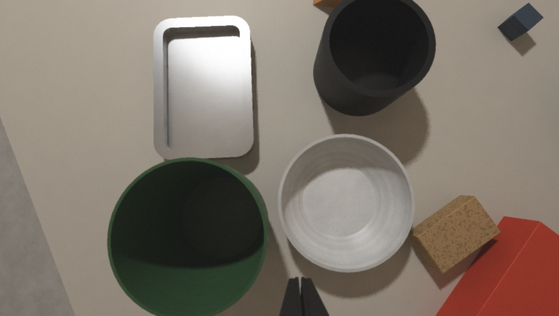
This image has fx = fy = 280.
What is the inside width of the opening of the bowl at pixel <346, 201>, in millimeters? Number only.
98
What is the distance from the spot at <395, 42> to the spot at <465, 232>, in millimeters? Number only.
164
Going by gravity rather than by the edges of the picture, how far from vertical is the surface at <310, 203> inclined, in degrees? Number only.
90
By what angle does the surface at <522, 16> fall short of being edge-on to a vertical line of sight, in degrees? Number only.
90
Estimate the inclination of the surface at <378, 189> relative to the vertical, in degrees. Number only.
59
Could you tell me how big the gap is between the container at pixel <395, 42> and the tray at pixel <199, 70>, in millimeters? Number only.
54
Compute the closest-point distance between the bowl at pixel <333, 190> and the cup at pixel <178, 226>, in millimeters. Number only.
9
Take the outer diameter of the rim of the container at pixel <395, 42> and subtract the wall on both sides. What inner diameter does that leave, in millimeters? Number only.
69
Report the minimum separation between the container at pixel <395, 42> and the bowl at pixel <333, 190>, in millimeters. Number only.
23
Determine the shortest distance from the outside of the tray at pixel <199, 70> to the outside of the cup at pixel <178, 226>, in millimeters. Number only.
12
